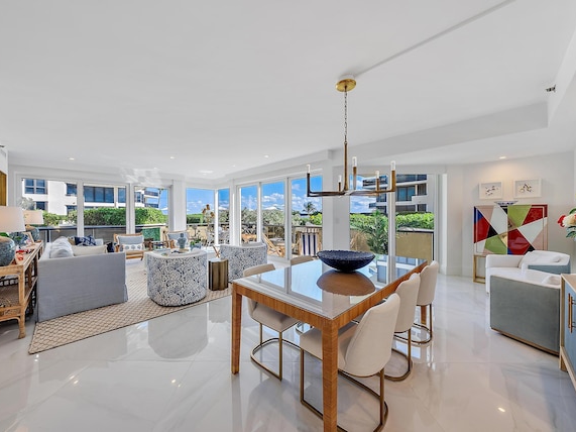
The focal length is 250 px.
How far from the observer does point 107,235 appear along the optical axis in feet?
21.0

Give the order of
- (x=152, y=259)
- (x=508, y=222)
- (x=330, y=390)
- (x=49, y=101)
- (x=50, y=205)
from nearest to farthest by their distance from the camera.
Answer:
(x=330, y=390), (x=49, y=101), (x=152, y=259), (x=508, y=222), (x=50, y=205)

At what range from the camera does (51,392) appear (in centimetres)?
173

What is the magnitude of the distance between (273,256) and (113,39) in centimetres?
557

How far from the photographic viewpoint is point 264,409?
65.4 inches

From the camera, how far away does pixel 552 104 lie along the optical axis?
263 centimetres

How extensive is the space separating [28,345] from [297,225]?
4.83 m

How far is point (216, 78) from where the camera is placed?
2.24 meters

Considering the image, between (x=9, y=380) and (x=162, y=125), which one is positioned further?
(x=162, y=125)

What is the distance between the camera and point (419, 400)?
179cm

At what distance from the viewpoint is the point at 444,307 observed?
3.44 m

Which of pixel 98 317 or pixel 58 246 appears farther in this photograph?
pixel 58 246

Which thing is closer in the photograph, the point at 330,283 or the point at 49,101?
the point at 330,283

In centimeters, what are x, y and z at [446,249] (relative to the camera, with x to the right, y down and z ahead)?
(304, 65, 506)

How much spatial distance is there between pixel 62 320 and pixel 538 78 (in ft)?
17.9

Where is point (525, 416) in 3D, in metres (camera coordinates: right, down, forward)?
(1.49, 1.27, 1.68)

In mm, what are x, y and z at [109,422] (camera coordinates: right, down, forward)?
(-1107, 1275, 1509)

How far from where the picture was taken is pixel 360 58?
6.53 feet

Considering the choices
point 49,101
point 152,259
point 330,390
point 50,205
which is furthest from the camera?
point 50,205

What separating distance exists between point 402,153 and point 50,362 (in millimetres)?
4835

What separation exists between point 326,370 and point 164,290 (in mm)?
2690

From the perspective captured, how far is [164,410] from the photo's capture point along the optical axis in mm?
1620

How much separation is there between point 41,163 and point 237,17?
21.0 ft
